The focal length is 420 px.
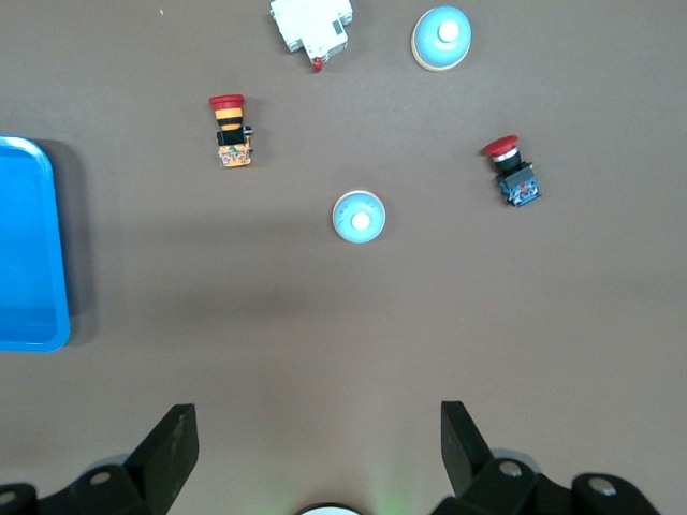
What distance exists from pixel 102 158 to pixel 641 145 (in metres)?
0.643

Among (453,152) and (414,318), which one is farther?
(414,318)

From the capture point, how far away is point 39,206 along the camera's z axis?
50.1 cm

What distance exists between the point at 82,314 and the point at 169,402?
0.165 metres

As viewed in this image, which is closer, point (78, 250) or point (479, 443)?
point (479, 443)

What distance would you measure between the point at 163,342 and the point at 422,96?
0.452m

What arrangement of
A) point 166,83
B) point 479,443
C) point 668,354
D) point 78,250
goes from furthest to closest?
1. point 668,354
2. point 78,250
3. point 166,83
4. point 479,443

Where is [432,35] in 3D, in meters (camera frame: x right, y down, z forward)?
(0.090, -0.234, 0.433)

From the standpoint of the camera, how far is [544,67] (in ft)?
1.545

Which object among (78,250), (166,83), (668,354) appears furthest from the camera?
(668,354)

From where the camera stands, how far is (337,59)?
1.536 feet

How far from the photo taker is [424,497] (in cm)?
61.5

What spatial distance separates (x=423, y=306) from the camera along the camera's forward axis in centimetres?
54.1

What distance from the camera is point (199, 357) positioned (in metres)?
0.556

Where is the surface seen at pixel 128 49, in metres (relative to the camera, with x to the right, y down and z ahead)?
(-0.245, -0.236, 0.463)

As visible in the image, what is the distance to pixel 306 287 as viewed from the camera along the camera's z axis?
0.534 metres

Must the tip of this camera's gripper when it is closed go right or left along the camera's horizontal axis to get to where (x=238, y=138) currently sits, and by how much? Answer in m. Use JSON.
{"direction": "left", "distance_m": 0.109}

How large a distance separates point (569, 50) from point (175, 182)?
482 mm

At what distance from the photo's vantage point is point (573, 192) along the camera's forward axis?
50.5 centimetres

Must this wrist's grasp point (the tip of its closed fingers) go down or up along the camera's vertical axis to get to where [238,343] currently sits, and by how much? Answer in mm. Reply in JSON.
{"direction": "down", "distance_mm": 53}

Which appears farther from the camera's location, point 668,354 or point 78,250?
point 668,354

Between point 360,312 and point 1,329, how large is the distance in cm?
46.1

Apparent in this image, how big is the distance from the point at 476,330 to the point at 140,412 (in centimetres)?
47.6

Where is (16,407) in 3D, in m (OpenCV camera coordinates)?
(-0.457, 0.206, 0.571)

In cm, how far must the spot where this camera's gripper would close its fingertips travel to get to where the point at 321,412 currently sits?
44.3

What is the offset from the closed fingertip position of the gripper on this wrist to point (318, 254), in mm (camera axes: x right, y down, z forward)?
(-24, -65, 360)

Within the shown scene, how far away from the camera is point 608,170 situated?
1.635 feet
